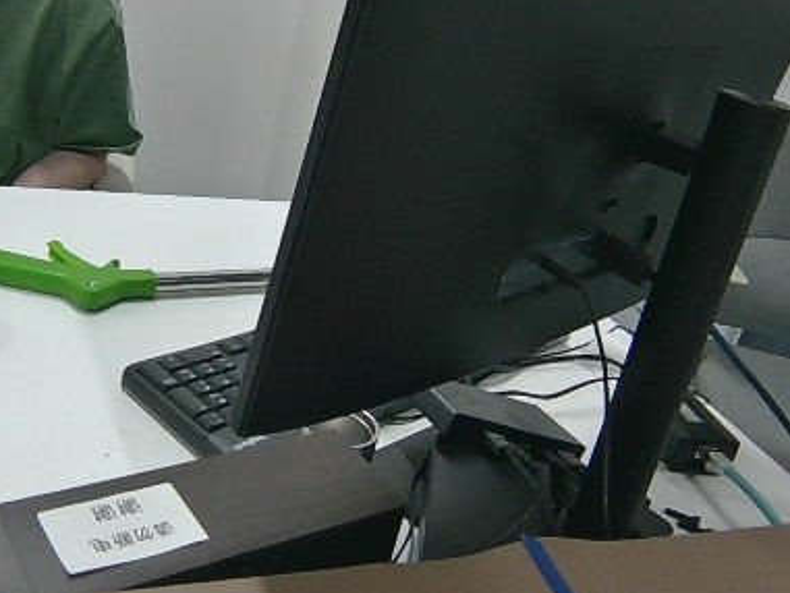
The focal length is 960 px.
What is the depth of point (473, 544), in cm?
60.7
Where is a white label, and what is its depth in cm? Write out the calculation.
Location: (137, 523)
Edge pixels: (53, 545), (190, 510)
Size in the image = √((190 − 53)² + (545 − 510)²) = 141 px
Physical size ≈ 7.7 cm
Depth = focal length × physical size / size in the image = 960 × 7.7 / 141 = 52.4 cm
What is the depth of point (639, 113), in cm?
58.0
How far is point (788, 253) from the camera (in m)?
1.762
